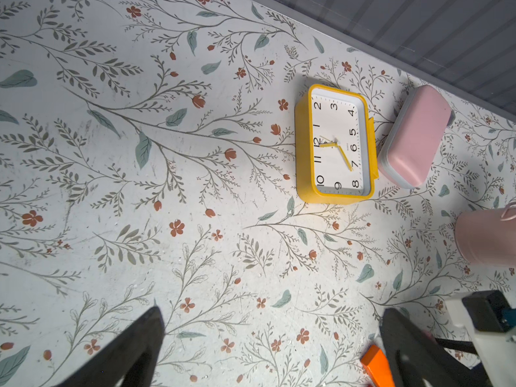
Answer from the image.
The fingertips will meet the orange block @ (373, 361) after a gripper-frame move of 129 millimeters right, 220 millimeters down and 100 millimeters forward.
From the fingertips, the distance to the pink pen pot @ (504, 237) comes to 411 millimeters.
